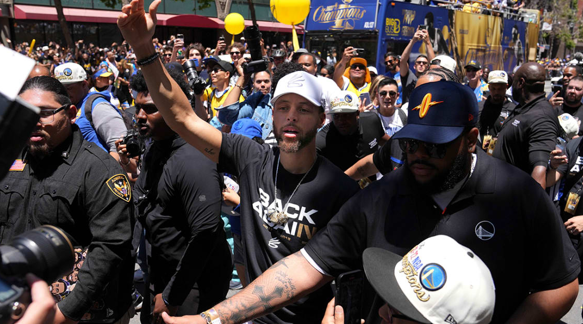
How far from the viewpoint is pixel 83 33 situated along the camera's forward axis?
27764mm

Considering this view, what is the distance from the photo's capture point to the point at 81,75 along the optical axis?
4906mm

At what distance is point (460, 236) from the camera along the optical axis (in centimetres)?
185

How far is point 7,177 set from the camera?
2593 millimetres

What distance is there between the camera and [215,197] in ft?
10.0

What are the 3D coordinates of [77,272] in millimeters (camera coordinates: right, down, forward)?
(-1134, 585, 2435)

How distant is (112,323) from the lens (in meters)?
2.67

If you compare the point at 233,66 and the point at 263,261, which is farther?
the point at 233,66

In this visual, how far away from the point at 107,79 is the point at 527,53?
19.2 metres

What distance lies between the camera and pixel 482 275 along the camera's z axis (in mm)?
1476

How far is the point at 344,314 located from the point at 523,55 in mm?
21286

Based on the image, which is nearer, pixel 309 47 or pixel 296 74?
pixel 296 74

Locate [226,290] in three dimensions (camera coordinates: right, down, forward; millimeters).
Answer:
(-476, 940, 3381)

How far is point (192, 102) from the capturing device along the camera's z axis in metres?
3.97

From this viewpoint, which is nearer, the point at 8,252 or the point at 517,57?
the point at 8,252

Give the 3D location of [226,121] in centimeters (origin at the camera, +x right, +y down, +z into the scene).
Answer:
(-84, -53, 597)

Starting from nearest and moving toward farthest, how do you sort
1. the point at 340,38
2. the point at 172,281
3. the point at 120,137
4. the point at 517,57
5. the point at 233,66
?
1. the point at 172,281
2. the point at 120,137
3. the point at 233,66
4. the point at 340,38
5. the point at 517,57

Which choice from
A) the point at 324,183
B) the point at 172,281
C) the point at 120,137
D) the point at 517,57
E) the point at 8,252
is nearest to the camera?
the point at 8,252

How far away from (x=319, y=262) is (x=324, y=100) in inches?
39.6

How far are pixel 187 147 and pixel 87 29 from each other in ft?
93.3

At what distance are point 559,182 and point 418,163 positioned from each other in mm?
3386

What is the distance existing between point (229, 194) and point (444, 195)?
2.29 metres

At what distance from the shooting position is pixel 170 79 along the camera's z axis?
2.57 m
